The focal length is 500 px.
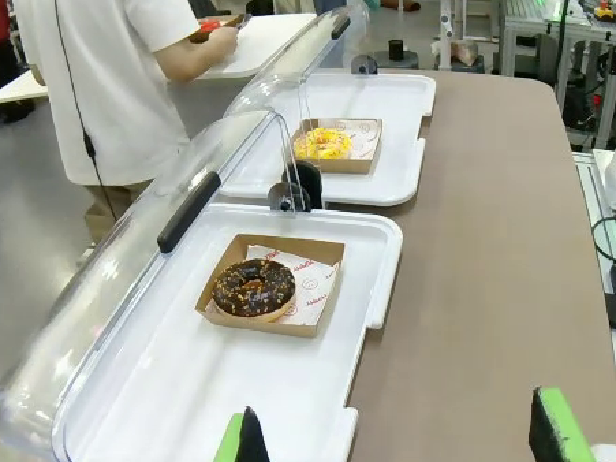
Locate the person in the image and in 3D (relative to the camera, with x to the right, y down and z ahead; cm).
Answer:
[109, 41], at (-39.0, -37.1, 86.9)

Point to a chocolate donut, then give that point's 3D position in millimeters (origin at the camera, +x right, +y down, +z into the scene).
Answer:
(253,289), at (-61, 64, 544)

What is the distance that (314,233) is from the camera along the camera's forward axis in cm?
63.0

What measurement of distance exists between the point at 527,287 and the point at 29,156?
3458 mm

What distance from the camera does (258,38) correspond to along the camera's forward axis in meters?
1.488

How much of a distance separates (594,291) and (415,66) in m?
2.462

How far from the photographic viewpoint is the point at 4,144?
3.385 m

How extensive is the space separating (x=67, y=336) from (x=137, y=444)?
175 mm

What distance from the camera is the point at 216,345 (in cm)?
52.1

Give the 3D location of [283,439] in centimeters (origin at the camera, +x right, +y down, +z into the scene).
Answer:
(-2.5, 18.8, 42.3)

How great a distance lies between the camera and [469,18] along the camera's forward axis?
4703 mm

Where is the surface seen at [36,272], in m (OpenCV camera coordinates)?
(-1.292, 0.174, 2.102)

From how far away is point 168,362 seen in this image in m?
0.508

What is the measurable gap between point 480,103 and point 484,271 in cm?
48.0

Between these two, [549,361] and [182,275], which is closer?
[549,361]

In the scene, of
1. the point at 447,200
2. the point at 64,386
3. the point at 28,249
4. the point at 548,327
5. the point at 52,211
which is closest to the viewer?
the point at 64,386

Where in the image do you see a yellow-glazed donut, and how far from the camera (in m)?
(323,141), 0.780 m

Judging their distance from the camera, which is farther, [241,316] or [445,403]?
[241,316]

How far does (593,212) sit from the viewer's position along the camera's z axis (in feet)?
2.792

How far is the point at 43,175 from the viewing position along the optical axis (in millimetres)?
2843
